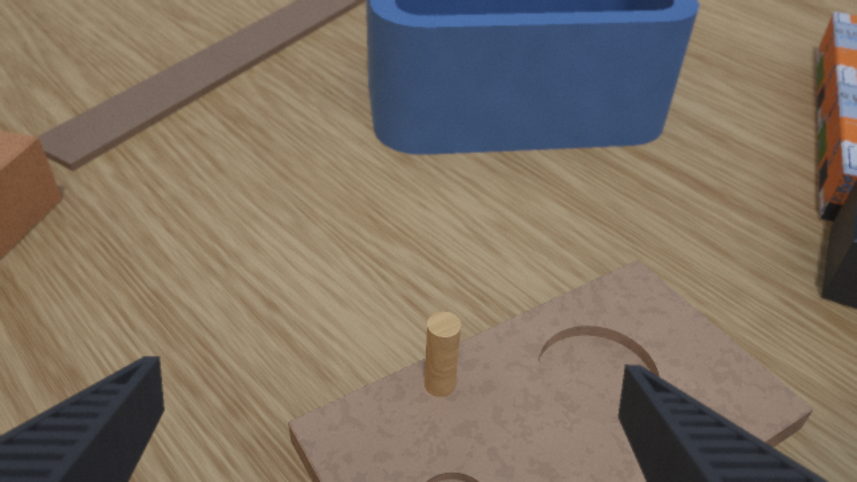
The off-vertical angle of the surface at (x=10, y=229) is 0°.
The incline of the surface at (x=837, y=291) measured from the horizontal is 90°.
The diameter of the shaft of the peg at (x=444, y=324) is 8 mm.
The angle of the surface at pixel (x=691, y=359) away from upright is 90°.
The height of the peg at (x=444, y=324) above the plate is 24 mm.
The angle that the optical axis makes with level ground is 42°.
